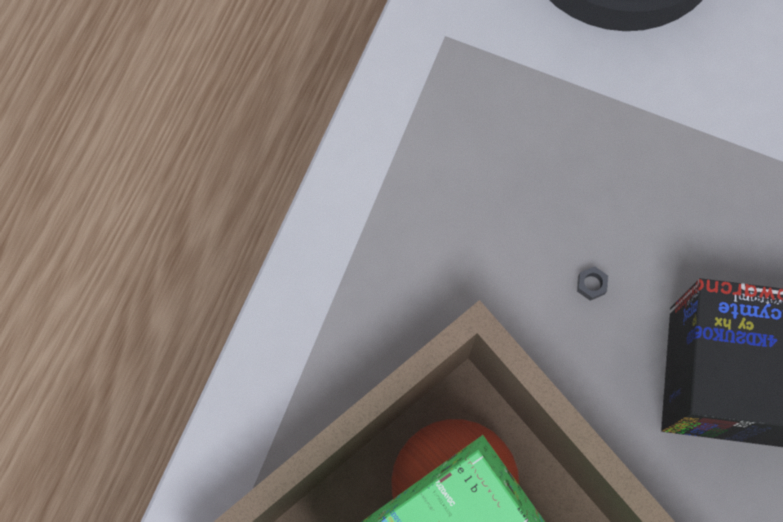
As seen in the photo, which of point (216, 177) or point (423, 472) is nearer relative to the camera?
point (423, 472)

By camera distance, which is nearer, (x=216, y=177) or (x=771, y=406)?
(x=771, y=406)

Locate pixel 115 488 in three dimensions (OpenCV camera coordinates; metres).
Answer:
(-0.313, 0.258, 1.451)

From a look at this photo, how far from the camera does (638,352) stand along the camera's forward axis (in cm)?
72.4

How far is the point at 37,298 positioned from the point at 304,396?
87.2 cm

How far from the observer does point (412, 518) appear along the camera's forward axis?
0.531m

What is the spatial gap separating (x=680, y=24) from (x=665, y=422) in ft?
0.803

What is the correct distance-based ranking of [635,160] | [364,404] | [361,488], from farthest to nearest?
[635,160], [361,488], [364,404]

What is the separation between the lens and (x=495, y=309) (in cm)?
73.0

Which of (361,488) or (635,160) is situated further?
(635,160)

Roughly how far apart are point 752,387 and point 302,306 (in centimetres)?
25.1

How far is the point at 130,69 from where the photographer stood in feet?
5.185

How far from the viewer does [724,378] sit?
0.648 m

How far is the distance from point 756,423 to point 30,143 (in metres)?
1.125

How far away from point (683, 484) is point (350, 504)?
0.603 feet

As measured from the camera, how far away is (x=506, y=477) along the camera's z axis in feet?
1.883

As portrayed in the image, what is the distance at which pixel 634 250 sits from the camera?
739 mm

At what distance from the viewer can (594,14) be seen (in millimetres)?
756

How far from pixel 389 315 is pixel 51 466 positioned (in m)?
0.849

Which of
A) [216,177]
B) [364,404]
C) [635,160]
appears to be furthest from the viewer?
[216,177]

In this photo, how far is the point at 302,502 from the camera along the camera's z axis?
2.295 feet

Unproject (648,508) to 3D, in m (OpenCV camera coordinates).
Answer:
(0.126, 0.122, 0.628)

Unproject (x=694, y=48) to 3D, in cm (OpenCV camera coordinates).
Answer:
(18.3, -12.8, 77.2)
